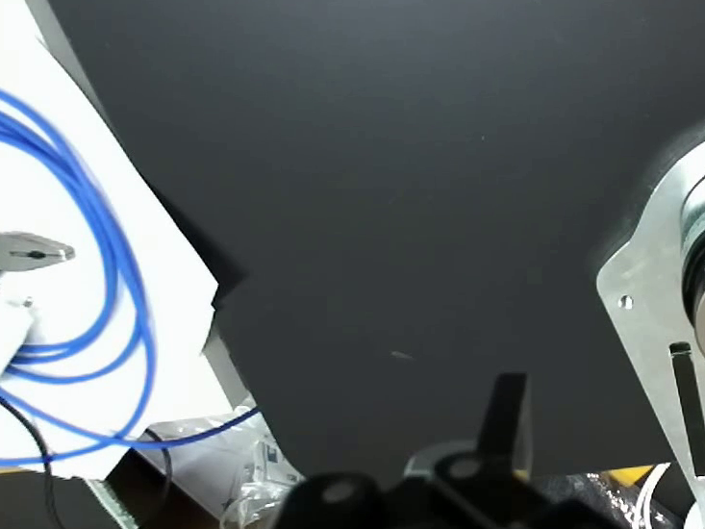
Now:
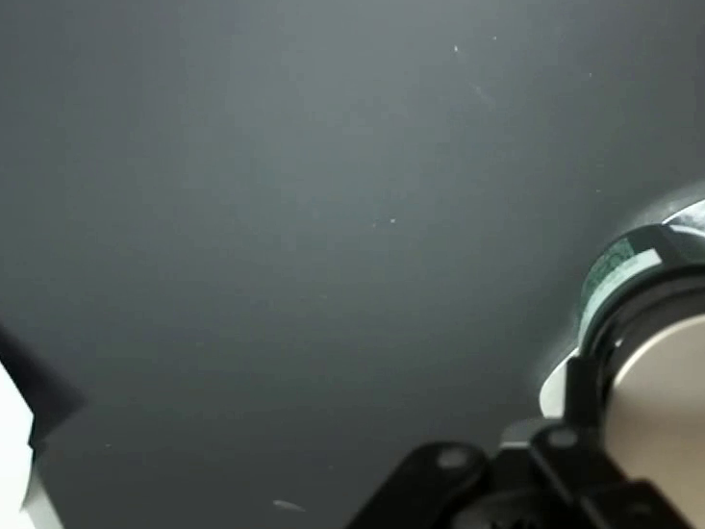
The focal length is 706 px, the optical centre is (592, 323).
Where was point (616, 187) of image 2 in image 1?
[663, 113]
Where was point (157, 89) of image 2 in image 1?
[296, 29]
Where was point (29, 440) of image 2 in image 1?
[212, 302]
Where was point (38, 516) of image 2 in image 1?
[214, 355]
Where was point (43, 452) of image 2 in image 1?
[221, 310]
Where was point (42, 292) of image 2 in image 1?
[214, 189]
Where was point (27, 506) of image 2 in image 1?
[206, 348]
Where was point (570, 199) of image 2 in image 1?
[625, 123]
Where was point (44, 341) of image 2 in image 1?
[217, 227]
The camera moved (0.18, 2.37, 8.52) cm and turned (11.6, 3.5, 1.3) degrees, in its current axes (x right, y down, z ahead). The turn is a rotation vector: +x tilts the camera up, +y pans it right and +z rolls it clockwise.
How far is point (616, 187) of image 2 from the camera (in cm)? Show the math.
Same point in image 1: (663, 113)
Lens distortion: small
With the camera's turn undone = (663, 113) rotated by (-11.6, -3.5, -1.3) degrees = (615, 261)
Parallax in y = 261 - 187 = 74 px
Pixels from centre = 261 - 323 = -62 px
Depth = (focal length * move down - pixels from centre * move ahead) / parallax = (706 * 2.37 - (-62) * 8.52) / 74 = (1673.22 - (-528.24)) / 74 = 2201.46 / 74 = 29.7 cm
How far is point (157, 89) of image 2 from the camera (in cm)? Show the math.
Same point in image 1: (296, 29)
Lens distortion: small
With the camera's turn undone = (296, 29) rotated by (-11.6, -3.5, -1.3) degrees = (259, 187)
Parallax in x = 259 - 157 = 102 px
Pixels from centre = 259 - 592 = -333 px
Depth = (focal length * move right - pixels from centre * move ahead) / parallax = (706 * 0.18 - (-333) * 8.52) / 102 = (127.08 - (-2837.16)) / 102 = 2964.24 / 102 = 29.1 cm
